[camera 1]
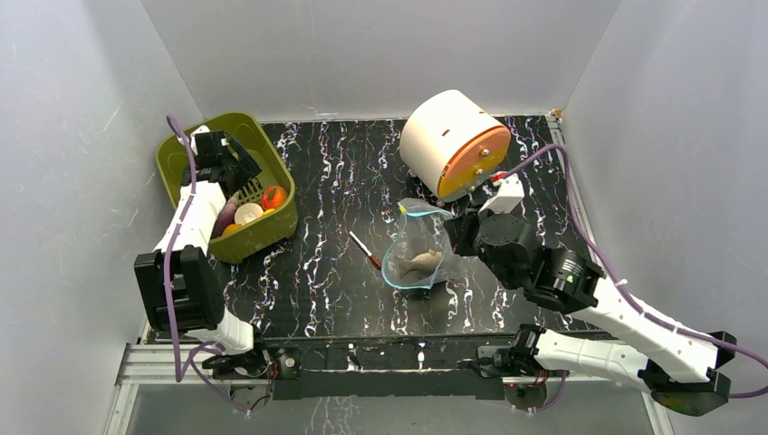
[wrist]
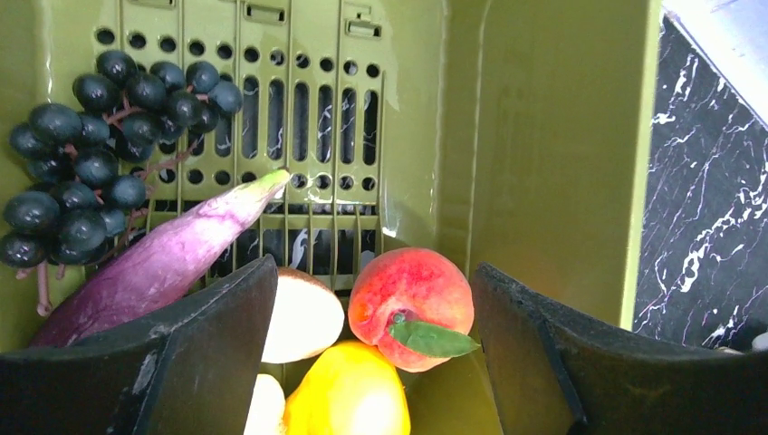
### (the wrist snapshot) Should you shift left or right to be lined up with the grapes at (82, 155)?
left

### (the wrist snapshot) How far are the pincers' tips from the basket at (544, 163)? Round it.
11 centimetres

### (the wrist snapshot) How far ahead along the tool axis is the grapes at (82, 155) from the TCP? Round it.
6 centimetres

